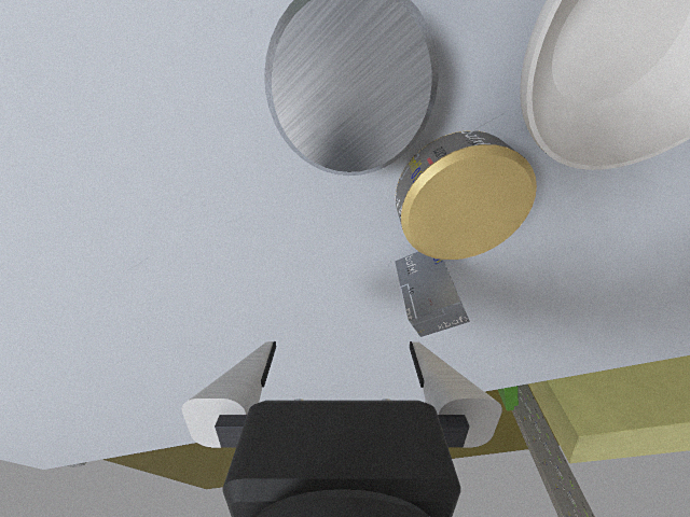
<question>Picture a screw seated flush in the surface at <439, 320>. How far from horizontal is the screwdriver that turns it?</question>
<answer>90°</answer>
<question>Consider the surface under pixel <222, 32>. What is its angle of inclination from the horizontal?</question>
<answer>0°</answer>
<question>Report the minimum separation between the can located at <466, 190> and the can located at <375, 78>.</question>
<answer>17 mm</answer>
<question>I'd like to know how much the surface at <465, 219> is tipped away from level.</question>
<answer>0°</answer>
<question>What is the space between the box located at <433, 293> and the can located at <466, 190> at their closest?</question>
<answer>8 mm</answer>
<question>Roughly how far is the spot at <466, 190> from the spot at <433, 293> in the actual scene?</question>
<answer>77 mm</answer>
